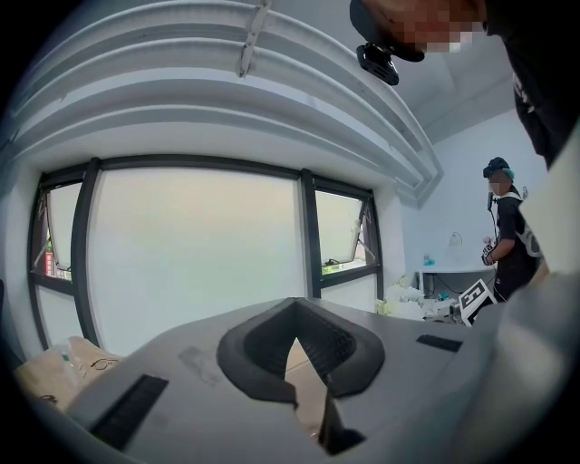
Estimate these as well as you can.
the spot at 289,216 camera depth ... 103cm.
distance from camera to the spot at 293,242 ... 101cm.
the spot at 189,297 observed depth ... 65cm.
the spot at 306,237 depth estimate ... 98cm.
more distant: the spot at 319,188 or the spot at 231,270 ... The spot at 319,188.
the spot at 302,206 depth estimate ... 104cm.
